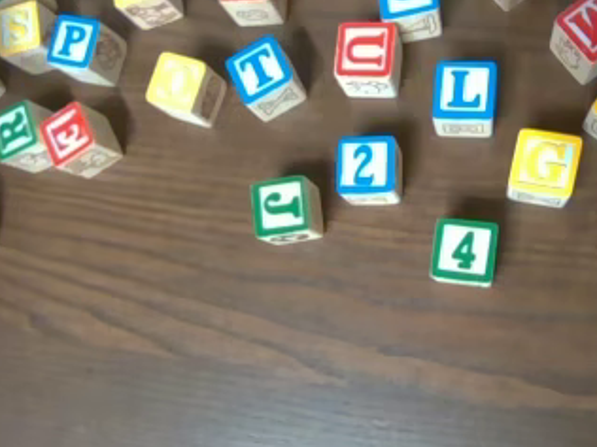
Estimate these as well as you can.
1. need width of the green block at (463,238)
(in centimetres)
I'd put it at 3.0 centimetres.
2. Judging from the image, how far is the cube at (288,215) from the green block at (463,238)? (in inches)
It's about 3.6 inches.
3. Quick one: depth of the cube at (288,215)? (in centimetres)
It's about 32.2 centimetres away.
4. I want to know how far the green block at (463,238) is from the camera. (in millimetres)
Maybe 302 millimetres.
